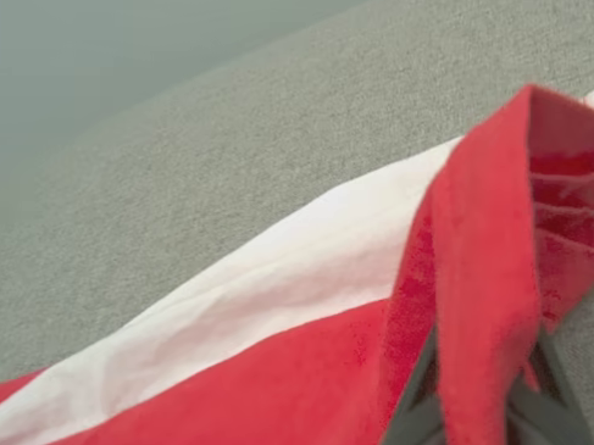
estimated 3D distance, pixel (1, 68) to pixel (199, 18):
10.1 inches
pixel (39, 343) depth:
11.0 inches
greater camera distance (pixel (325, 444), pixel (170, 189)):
Pixel (170, 189)
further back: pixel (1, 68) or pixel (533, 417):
Pixel (1, 68)
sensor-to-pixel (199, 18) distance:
28.2 inches
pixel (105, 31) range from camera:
29.6 inches
